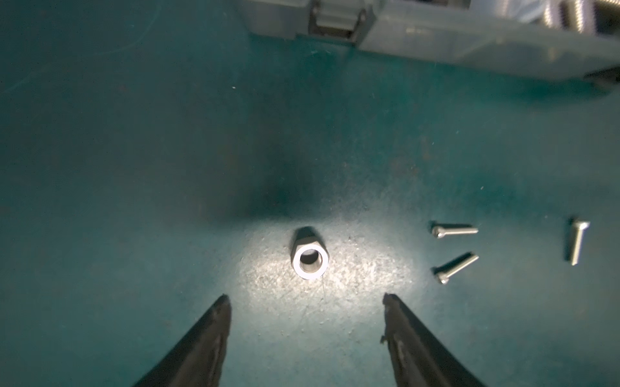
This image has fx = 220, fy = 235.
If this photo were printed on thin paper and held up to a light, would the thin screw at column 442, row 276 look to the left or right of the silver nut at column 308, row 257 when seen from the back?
left

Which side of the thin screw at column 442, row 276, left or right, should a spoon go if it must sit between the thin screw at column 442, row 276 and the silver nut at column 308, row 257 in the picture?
left

